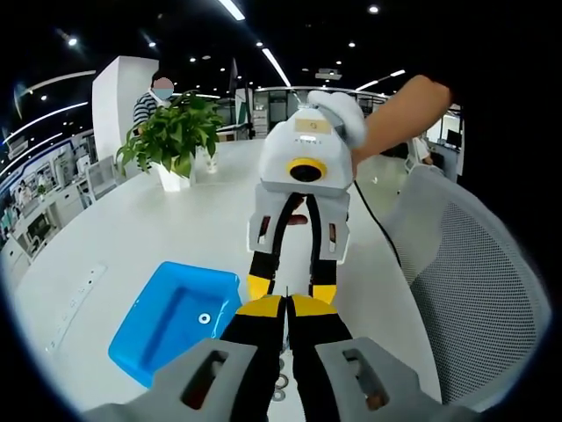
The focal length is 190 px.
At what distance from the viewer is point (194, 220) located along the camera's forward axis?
416mm

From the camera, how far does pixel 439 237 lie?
0.775ft

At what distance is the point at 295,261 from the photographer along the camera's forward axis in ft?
0.975

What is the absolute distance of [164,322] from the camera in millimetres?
178

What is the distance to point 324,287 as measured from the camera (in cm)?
14.9

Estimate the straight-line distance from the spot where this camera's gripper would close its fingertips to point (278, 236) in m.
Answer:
0.063

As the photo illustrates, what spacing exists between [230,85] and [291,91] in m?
4.616

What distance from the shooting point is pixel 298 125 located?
4.65 inches

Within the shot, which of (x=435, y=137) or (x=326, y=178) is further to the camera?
(x=435, y=137)

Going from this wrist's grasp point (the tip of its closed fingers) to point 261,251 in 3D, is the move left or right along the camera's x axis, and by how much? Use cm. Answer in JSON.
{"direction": "left", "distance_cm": 2.5}

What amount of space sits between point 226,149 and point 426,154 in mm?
2197

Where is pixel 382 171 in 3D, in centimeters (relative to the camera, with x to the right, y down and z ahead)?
(205.8, -83.7, 347.5)

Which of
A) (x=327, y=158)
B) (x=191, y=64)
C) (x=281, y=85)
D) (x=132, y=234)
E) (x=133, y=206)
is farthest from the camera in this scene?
(x=281, y=85)

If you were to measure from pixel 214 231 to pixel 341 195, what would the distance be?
29.5cm

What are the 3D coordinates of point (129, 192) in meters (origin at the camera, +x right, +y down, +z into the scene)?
(-0.700, -0.084, 0.617)

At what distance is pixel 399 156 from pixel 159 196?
557.9cm

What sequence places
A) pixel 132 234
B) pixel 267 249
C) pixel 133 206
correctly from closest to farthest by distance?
pixel 267 249
pixel 132 234
pixel 133 206

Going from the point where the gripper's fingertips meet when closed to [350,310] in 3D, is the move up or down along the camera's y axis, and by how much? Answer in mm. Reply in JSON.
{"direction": "down", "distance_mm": 72}

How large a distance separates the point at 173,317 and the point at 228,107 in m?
6.022

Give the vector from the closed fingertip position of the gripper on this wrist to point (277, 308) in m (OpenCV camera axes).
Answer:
(-0.007, -0.005, -0.023)

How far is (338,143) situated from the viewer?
4.49 inches

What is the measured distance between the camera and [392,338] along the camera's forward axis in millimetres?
159

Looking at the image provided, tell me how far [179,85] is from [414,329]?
5.980 m

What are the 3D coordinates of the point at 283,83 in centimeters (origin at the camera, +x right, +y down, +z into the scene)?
(-5.3, -410.7, 491.9)

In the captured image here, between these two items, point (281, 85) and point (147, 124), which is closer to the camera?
point (147, 124)

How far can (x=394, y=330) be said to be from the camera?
0.170 m

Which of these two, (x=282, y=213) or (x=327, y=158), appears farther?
(x=282, y=213)
